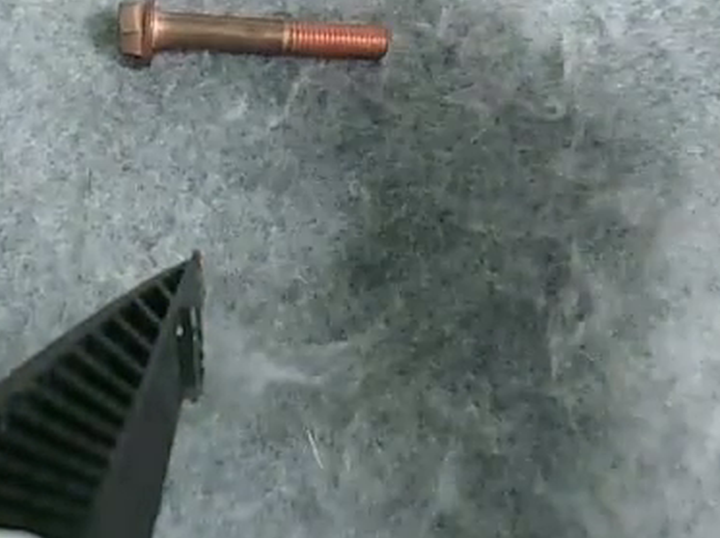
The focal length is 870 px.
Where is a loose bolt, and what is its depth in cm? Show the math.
Location: (253, 35)
Opposite edges: (118, 26), (367, 24)
Size in pixels = √((367 - 118)² + (26 - 24)²) = 249 px
True size ≈ 6.9 cm
Distance = focal length · true size / size in pixels = 870 · 6.9 / 249 = 24.1 cm
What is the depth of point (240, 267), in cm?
22.0
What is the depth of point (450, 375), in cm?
21.1
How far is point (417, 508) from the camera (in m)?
0.20
